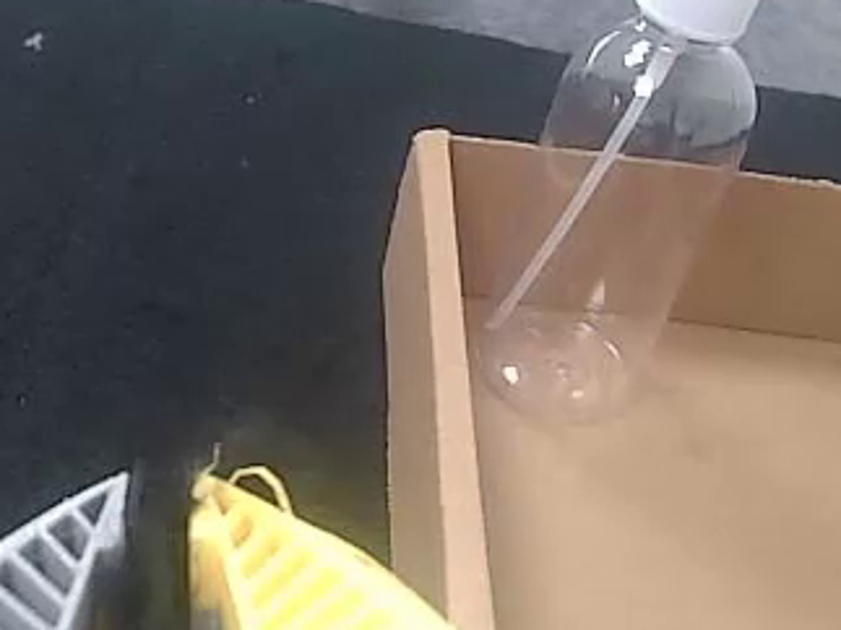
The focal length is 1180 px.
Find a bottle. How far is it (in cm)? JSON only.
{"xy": [660, 89], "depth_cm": 25.3}
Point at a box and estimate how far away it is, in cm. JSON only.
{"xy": [821, 581], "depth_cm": 27.2}
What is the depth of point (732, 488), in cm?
29.1
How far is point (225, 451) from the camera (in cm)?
29.1
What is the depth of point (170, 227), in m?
0.357
